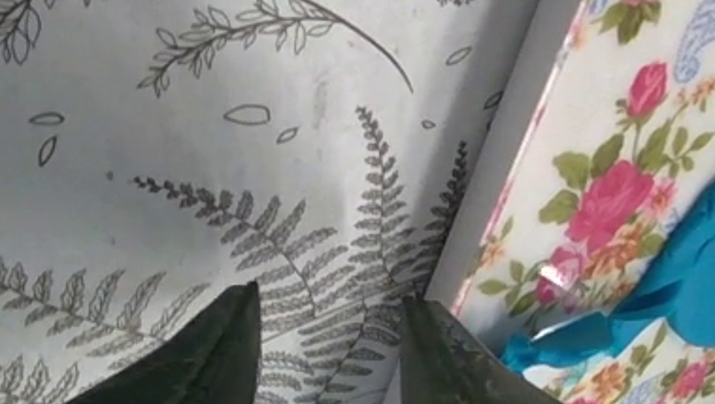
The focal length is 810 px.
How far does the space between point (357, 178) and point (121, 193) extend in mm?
47

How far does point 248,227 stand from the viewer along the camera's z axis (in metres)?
0.154

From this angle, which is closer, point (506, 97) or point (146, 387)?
point (146, 387)

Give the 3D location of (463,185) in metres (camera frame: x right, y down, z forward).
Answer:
(0.023, -0.003, 0.178)

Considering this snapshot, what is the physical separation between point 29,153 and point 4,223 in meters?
0.013

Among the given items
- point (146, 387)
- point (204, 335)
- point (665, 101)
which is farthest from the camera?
point (665, 101)

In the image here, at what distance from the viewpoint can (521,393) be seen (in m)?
0.096

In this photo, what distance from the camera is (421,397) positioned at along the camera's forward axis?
0.110m

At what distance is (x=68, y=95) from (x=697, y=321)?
0.198 m

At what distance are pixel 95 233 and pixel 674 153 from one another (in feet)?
0.465

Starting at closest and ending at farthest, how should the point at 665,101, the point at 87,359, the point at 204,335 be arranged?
the point at 204,335, the point at 87,359, the point at 665,101

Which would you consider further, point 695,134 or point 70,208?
point 695,134

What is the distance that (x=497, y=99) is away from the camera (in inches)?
6.64

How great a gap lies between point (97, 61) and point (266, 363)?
0.080 meters

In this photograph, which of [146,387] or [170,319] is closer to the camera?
[146,387]

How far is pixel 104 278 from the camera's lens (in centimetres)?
14.4

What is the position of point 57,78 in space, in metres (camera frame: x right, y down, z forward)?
(-0.045, -0.019, 0.121)

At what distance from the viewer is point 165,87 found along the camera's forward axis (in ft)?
0.430

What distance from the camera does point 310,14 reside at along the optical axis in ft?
0.450

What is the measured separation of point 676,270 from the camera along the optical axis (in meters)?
0.224

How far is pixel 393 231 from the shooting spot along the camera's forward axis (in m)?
0.174

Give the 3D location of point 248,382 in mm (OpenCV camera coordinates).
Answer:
(-17, 28, 126)

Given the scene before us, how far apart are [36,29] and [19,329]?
0.055 m
